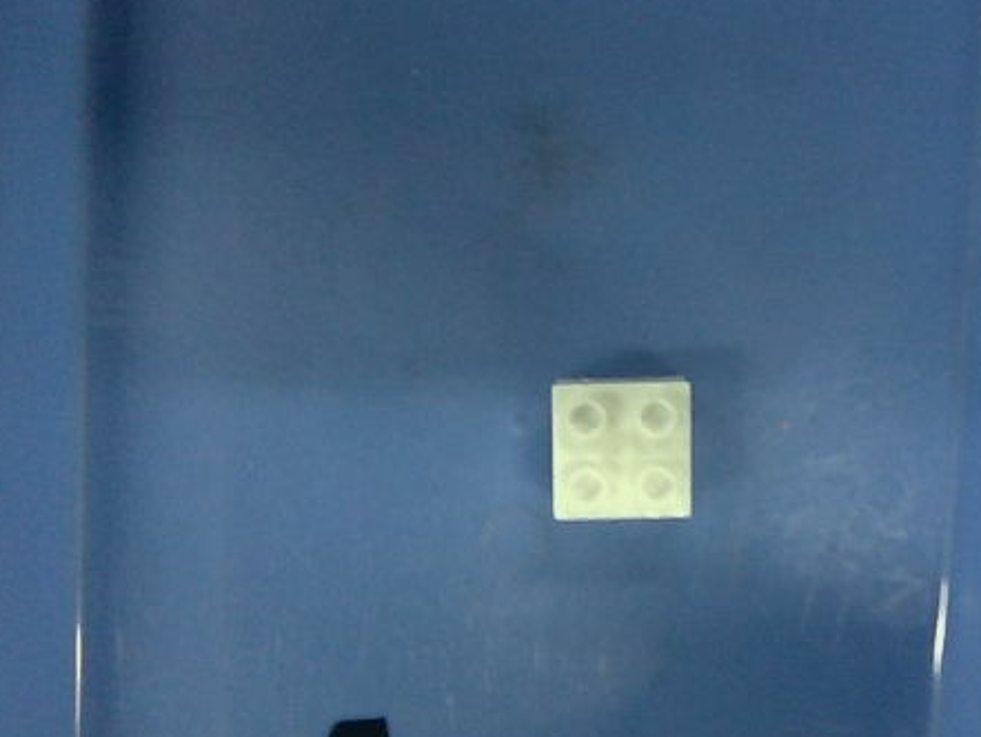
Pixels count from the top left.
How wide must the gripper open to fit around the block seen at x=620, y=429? 0.037 metres
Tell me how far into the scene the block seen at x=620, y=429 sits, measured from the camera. 0.278 metres
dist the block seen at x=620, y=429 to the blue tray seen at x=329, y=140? 0.116 metres
